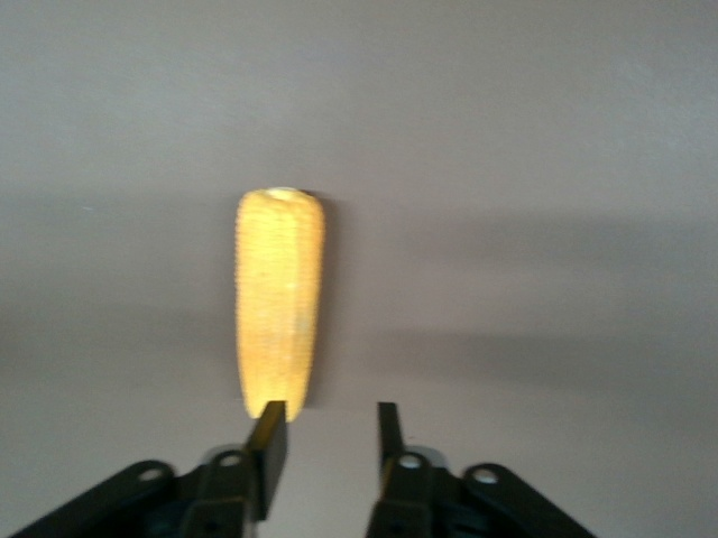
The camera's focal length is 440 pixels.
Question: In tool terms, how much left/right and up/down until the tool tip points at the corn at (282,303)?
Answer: 0.036 m to the left, then 0.029 m up

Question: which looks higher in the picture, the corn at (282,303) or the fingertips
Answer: the corn at (282,303)

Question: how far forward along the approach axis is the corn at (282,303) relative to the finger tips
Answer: 0.102 m

